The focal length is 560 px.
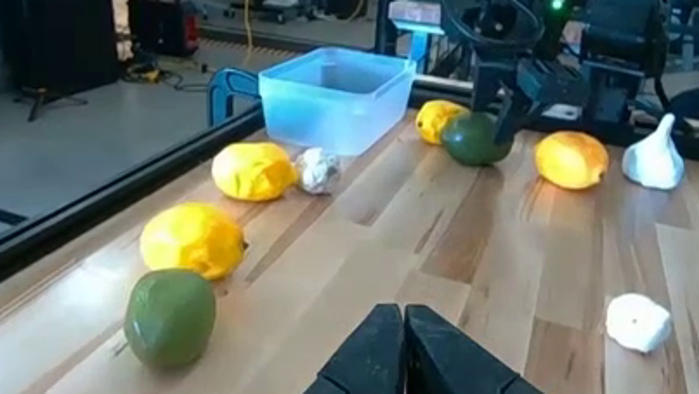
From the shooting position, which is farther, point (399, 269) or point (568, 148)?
point (568, 148)

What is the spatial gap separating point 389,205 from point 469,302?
142 mm

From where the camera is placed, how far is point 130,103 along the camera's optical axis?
3387 mm

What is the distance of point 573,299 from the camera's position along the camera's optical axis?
37.7cm

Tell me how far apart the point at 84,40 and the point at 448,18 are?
355.6cm

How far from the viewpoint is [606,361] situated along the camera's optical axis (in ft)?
1.052

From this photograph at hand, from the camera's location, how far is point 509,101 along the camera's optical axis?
19.80 inches

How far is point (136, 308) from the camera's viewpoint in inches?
11.20

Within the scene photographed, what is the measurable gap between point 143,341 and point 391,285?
16.7 centimetres

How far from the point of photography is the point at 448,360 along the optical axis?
0.078 metres

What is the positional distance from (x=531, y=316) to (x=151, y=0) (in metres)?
4.404

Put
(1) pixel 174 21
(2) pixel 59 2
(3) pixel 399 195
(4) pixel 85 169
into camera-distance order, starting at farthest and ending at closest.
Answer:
1. (1) pixel 174 21
2. (2) pixel 59 2
3. (4) pixel 85 169
4. (3) pixel 399 195

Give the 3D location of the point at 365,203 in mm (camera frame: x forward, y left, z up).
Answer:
(486, -14, -7)

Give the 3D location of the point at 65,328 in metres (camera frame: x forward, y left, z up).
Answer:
(0.318, 0.163, -0.076)

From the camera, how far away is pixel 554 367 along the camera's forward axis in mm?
313

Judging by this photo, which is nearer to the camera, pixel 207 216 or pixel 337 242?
pixel 207 216

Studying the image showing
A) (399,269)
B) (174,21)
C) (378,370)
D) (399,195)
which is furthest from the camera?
(174,21)

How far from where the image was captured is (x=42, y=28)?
3258mm

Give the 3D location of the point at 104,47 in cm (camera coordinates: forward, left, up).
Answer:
(363.3, 154.8, 93.9)

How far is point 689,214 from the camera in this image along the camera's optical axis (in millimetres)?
510

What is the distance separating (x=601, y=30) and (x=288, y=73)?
352 mm

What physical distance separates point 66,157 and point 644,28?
2.624 meters

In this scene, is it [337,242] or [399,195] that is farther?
[399,195]
